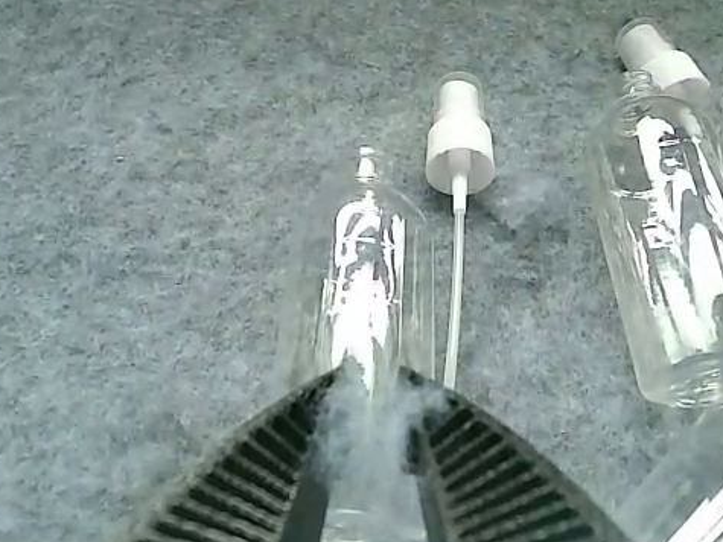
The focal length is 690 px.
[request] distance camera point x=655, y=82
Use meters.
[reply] Roughly 0.237 m.
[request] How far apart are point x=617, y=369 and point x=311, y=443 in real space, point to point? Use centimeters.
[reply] Roughly 12.4 cm.
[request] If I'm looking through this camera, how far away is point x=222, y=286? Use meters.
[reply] Roughly 0.214 m.
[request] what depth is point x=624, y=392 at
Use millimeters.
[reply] Roughly 200 mm.
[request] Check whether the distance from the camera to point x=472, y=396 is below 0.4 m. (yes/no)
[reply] Yes.
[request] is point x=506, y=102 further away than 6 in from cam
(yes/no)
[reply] Yes.
